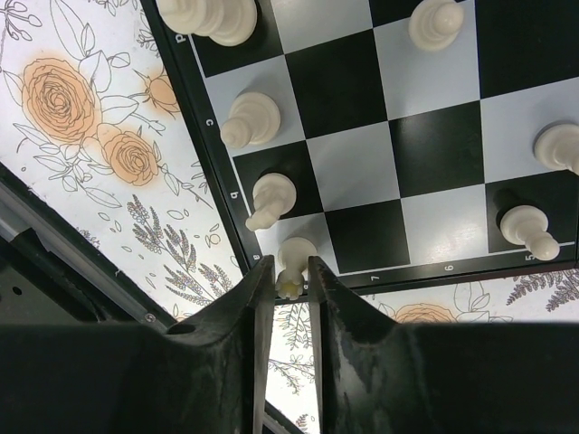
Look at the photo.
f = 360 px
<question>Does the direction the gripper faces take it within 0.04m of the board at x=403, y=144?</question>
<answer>Nope</answer>
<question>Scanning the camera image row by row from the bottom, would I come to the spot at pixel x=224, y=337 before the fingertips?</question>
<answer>Yep.</answer>
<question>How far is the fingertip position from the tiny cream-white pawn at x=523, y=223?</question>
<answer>Around 0.092m to the tiny cream-white pawn at x=523, y=223.</answer>
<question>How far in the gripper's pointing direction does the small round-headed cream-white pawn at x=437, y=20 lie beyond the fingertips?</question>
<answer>The small round-headed cream-white pawn at x=437, y=20 is 0.023m ahead.</answer>
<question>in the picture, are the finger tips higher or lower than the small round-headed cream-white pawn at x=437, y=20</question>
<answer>The finger tips are lower in the picture.</answer>
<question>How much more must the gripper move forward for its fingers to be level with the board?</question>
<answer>Roughly 0.026m ahead of the tips.</answer>
